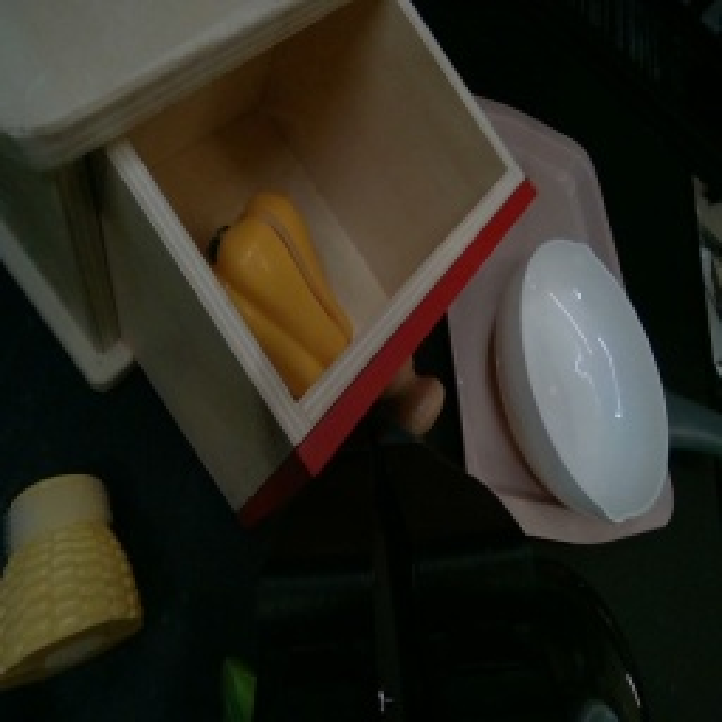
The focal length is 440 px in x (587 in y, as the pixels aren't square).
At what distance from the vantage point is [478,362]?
0.258 meters

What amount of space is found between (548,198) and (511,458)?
163mm

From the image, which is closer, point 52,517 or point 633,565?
point 52,517

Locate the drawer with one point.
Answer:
(311, 260)

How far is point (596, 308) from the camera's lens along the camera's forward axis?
0.281 metres

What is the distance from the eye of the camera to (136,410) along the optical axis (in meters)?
0.180

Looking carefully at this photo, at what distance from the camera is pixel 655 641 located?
26.3cm

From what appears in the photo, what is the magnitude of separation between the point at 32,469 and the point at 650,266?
1.389 ft

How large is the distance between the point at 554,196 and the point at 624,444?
0.484 ft

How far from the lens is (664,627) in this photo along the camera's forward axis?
0.268 m

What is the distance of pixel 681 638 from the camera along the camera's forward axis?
0.271 metres

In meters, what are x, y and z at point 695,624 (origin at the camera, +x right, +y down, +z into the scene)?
(0.211, 0.124, 0.278)

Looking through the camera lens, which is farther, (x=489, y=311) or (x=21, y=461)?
(x=489, y=311)

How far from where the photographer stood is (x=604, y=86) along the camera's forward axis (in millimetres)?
409

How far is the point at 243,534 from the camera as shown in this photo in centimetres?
18.3

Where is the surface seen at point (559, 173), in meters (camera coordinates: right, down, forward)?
(0.153, -0.111, 0.341)

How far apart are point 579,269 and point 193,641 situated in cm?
25.7

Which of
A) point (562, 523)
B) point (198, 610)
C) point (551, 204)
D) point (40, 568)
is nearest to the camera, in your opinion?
point (40, 568)
